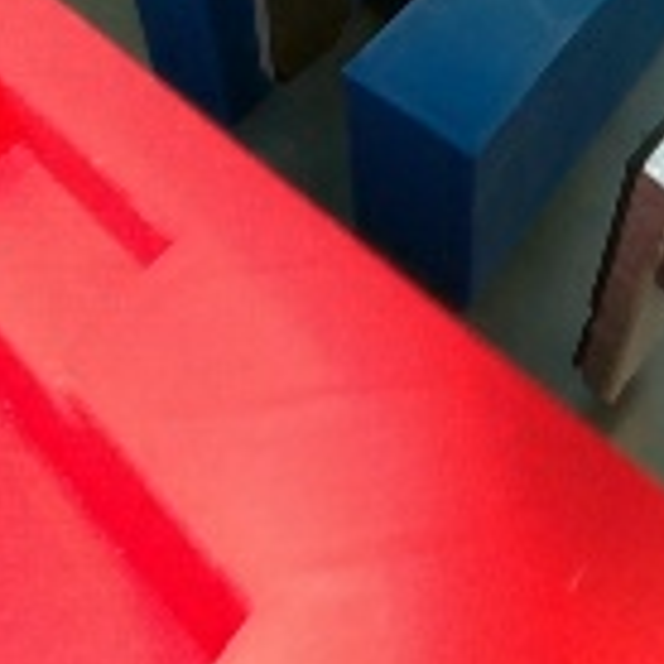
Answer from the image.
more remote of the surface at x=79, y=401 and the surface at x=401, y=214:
The surface at x=401, y=214
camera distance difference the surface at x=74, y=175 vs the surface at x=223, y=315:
2 cm
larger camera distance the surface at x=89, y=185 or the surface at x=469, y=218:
The surface at x=469, y=218
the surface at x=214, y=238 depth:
9 cm
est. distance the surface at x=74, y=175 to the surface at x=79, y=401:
3 cm
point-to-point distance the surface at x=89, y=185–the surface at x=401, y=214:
6 cm
